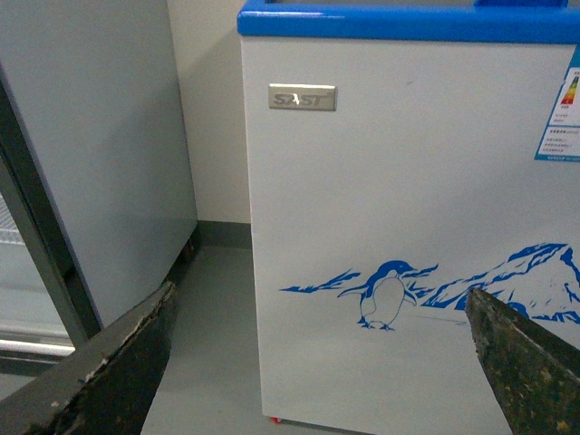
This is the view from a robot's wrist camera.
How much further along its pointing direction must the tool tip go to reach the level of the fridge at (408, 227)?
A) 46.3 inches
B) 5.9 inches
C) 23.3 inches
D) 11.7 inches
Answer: D) 11.7 inches
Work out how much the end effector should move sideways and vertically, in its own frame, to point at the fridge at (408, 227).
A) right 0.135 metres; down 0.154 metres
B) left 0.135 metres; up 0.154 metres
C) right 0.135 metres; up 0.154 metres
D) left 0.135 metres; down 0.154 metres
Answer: A) right 0.135 metres; down 0.154 metres
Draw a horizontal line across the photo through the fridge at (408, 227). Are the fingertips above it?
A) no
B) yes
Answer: A) no
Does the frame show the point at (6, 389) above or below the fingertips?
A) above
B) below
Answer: B) below
